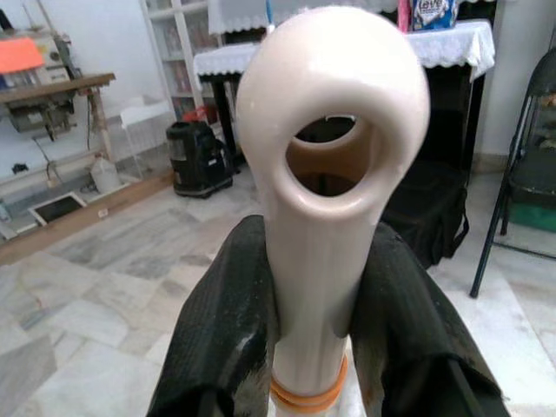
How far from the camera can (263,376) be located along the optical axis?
0.202ft

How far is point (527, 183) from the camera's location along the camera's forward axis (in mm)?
870

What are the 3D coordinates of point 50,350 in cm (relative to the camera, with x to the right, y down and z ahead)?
(-67.9, 42.0, 103.9)

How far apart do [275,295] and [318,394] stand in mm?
42

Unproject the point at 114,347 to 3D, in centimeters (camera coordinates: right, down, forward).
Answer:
(-48.5, 40.6, 102.2)

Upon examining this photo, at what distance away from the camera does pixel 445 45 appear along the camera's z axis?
113.0cm

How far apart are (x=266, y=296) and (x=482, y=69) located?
1.306 metres

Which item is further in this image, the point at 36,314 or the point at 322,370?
the point at 36,314

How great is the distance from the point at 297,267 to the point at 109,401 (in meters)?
1.036

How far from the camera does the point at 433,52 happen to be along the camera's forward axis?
1.159m

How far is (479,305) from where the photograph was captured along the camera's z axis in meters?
1.001

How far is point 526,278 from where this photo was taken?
1.069 meters

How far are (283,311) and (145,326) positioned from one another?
3.743 ft

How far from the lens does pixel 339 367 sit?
9.6 centimetres

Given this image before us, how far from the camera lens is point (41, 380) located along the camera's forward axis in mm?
954

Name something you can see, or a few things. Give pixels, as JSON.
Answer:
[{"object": "broom handle", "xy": [326, 191]}]

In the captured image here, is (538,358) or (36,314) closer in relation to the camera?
(538,358)

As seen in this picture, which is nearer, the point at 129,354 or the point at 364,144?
the point at 364,144
